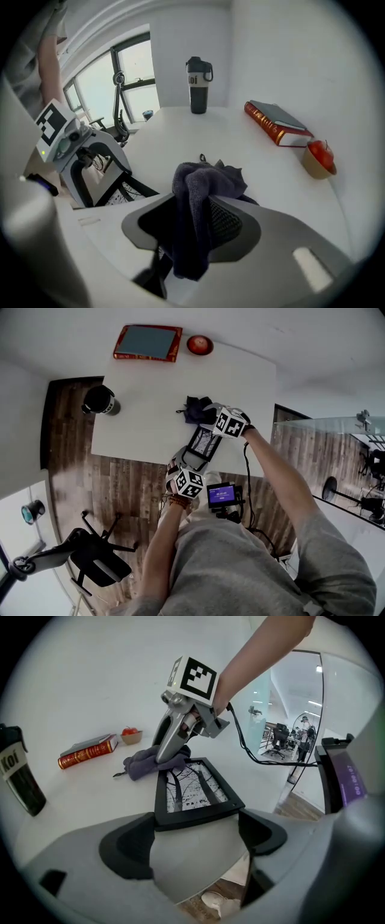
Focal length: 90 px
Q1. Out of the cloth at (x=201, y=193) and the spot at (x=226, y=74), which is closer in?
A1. Checking the cloth at (x=201, y=193) against the spot at (x=226, y=74), the one with less depth is the cloth at (x=201, y=193).

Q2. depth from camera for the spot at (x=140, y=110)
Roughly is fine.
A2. The spot at (x=140, y=110) lies at roughly 68 inches from the camera.

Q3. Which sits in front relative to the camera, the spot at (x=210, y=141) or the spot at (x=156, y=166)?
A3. Between the spot at (x=210, y=141) and the spot at (x=156, y=166), the one that comes first in depth is the spot at (x=156, y=166).

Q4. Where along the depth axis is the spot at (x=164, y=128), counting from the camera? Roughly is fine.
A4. The spot at (x=164, y=128) lies at roughly 11 inches from the camera.

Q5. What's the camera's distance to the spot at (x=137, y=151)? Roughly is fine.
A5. The estimated depth of the spot at (x=137, y=151) from the camera is 8 inches.

